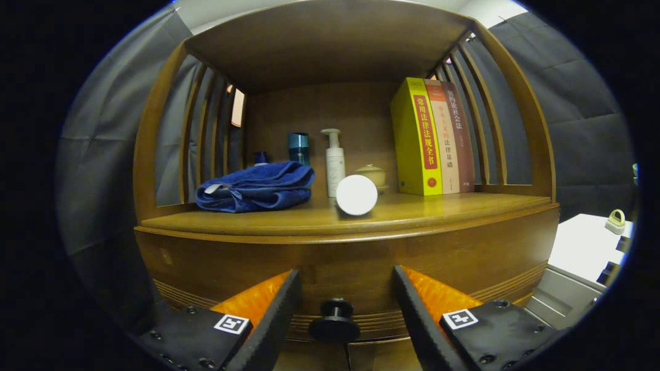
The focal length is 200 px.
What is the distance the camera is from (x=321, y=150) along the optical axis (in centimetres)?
61.5

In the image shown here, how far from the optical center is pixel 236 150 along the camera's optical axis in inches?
23.85

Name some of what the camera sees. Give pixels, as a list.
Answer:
- folded blue towel [257,187]
- small lidded pot [372,175]
- blue cup [298,147]
- wooden countertop [437,208]
- white pump bottle [334,163]

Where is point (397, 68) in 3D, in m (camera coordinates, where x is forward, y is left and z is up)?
(0.499, -0.200, 0.421)

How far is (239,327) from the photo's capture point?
5.9 cm

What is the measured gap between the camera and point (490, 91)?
2.323 feet

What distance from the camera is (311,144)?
619 mm

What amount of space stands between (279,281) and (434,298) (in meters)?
0.102

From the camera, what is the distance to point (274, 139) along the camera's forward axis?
2.074ft

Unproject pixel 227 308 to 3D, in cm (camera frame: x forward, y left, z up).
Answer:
(8.0, 5.9, -7.6)

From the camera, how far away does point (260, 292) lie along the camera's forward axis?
10.5cm

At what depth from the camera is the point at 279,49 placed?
1.264 feet

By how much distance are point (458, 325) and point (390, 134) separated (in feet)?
2.015
